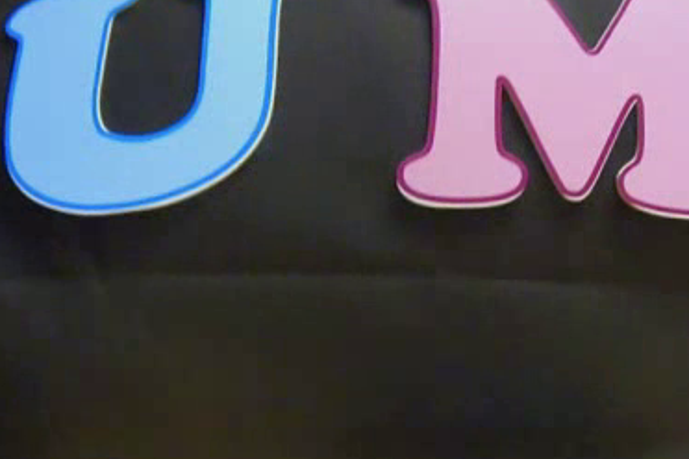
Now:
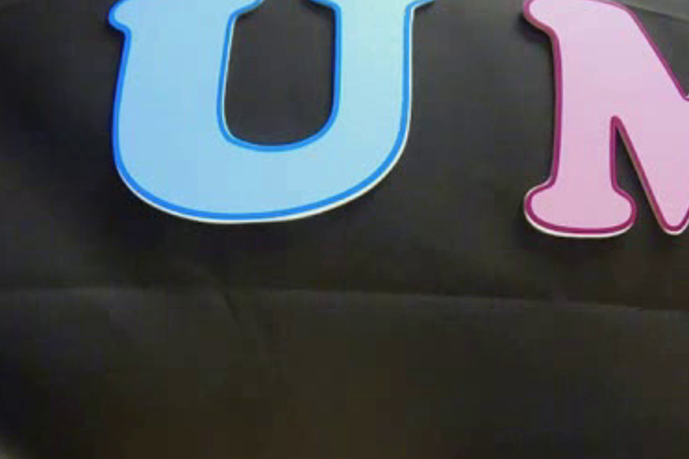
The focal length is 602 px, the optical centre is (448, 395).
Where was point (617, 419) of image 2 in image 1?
[517, 404]
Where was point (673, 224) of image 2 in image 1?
[574, 190]
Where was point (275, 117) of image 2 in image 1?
[145, 107]
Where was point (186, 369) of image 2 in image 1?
[77, 357]
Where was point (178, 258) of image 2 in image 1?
[67, 249]
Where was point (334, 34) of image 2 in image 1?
[203, 20]
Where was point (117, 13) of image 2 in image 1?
[13, 22]
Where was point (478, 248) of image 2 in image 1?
[355, 225]
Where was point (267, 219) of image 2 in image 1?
[137, 207]
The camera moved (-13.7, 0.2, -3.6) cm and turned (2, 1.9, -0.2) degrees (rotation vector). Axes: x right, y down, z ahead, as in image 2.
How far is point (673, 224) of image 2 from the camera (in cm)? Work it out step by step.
In image 1: (574, 190)
Lens distortion: too large to triangulate
Estimated depth ≈ 59.7 cm
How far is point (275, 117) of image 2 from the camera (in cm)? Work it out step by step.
In image 1: (145, 107)
Lens distortion: too large to triangulate
Estimated depth ≈ 49.6 cm
